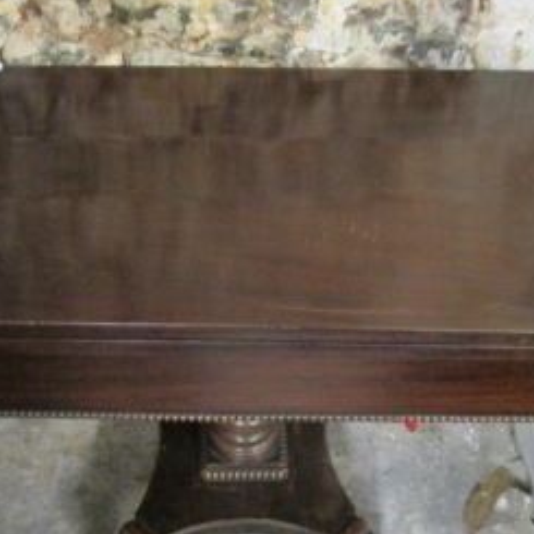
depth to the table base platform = 1.55 meters.
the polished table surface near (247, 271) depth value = 1.11 meters.
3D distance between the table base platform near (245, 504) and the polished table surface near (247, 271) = 0.55 meters.
